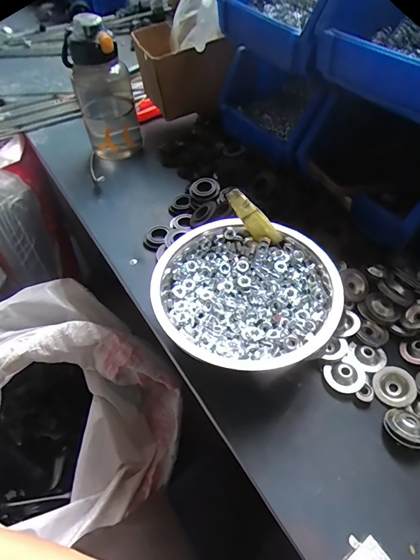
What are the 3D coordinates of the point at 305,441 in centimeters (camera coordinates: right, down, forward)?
(9.0, 15.1, 32.0)

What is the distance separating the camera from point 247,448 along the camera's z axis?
1.041ft

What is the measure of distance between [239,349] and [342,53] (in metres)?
0.330

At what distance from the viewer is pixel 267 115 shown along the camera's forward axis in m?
0.596

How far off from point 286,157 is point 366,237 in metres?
0.168

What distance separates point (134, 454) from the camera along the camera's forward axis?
57.1 cm

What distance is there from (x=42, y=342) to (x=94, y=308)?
5.73 inches

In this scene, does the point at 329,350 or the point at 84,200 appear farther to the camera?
the point at 84,200

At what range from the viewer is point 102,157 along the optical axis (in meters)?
0.644

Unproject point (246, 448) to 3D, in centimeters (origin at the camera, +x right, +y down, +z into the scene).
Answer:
(3.4, 15.6, 31.8)

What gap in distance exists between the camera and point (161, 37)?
63.9 cm

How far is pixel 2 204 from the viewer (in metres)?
0.713

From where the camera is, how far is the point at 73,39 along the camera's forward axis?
52.8 centimetres

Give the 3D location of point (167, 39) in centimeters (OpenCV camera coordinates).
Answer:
(-8.2, -45.6, 64.9)

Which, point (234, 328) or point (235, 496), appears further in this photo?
point (235, 496)

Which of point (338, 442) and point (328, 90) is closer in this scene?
point (338, 442)

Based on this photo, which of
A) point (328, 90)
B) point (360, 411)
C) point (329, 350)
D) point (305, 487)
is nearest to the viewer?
point (305, 487)

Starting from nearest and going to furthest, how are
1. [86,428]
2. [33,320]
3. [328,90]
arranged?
1. [328,90]
2. [86,428]
3. [33,320]

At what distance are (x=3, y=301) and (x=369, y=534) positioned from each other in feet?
2.067

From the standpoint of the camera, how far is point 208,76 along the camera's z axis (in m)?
0.617

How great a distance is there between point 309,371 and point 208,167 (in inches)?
14.79

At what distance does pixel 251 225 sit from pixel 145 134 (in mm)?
401

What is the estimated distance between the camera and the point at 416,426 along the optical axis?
1.020 ft
